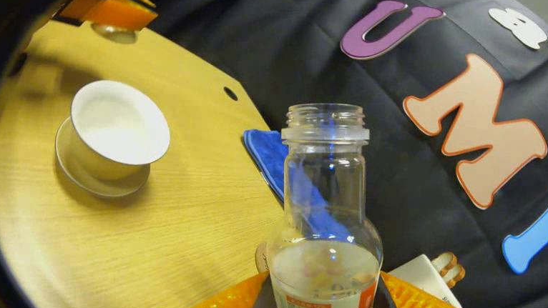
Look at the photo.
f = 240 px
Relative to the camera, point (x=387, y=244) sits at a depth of 46.5 centimeters.
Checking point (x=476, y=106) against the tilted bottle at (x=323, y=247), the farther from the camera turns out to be point (x=476, y=106).
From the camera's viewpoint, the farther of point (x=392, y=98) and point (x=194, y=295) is point (x=392, y=98).
